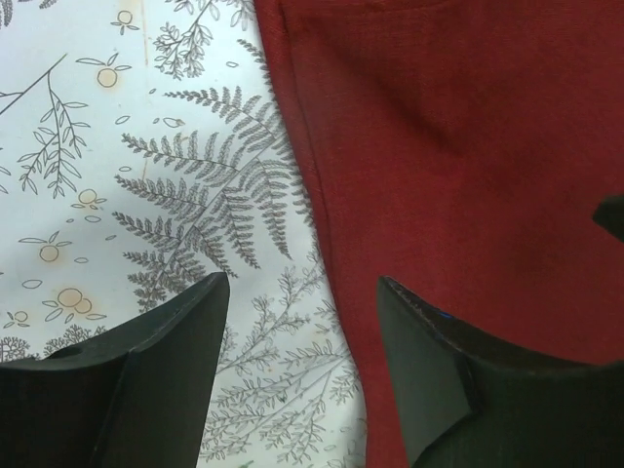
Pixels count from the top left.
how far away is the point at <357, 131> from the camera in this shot Depth: 200 millimetres.
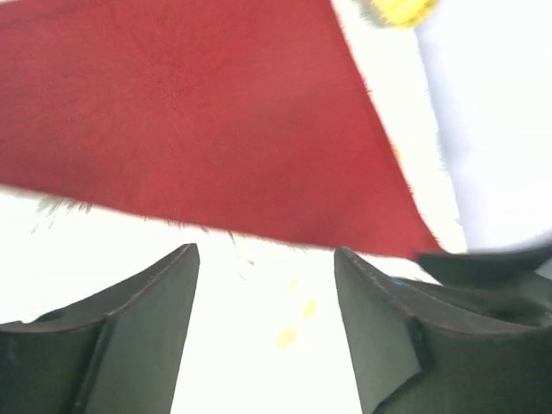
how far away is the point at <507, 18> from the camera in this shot Depth: 450 millimetres.
